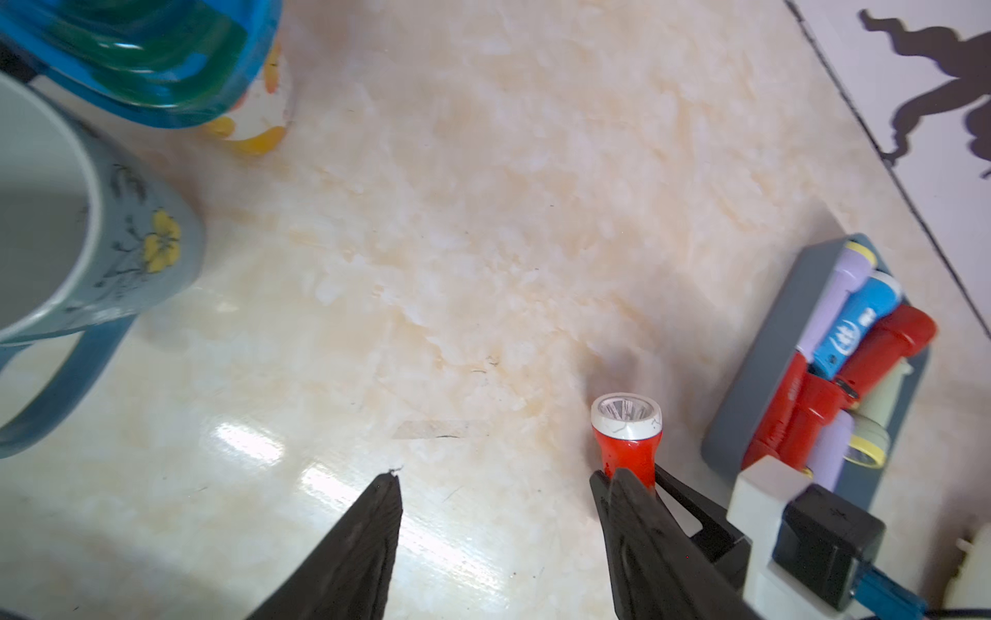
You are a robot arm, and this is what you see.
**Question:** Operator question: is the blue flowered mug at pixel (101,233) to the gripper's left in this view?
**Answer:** Yes.

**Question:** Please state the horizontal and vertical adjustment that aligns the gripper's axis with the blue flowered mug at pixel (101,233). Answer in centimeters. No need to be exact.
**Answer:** left: 12 / up: 6

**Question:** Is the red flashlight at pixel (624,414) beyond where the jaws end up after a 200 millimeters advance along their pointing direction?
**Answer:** No.

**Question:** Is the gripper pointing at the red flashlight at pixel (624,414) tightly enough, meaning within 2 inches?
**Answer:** No.

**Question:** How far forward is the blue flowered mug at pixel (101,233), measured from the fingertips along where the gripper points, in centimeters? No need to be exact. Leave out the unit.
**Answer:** 4

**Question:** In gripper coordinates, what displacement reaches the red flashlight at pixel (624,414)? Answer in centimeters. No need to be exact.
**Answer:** right: 9 / down: 9 / forward: 12

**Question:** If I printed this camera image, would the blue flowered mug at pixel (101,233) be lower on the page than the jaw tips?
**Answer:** No.

